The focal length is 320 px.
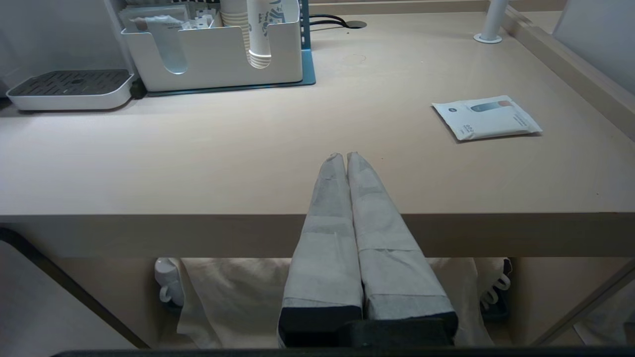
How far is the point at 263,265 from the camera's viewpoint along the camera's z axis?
701 millimetres

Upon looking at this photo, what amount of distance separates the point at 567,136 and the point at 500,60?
0.249 metres

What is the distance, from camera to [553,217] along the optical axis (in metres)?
0.356

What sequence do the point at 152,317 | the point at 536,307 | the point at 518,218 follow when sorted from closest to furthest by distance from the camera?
the point at 518,218 < the point at 536,307 < the point at 152,317

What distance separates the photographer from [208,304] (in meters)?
0.732

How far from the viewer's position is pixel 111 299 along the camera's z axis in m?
0.590

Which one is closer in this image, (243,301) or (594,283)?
(594,283)

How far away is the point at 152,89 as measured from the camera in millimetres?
565

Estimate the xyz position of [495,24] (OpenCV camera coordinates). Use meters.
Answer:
(0.380, -0.335, 0.668)

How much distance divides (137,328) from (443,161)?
0.679m

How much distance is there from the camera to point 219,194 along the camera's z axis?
388mm

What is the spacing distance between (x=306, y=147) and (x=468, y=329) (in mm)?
553

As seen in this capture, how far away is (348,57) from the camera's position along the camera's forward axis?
655 millimetres

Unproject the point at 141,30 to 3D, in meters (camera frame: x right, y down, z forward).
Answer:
(-0.277, -0.245, 0.514)

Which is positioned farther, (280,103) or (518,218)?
(280,103)

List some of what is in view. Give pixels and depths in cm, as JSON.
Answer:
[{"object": "white sachet", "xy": [486, 117], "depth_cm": 47.4}]

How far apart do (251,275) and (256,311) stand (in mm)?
99

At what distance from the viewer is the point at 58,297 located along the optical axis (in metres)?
0.512
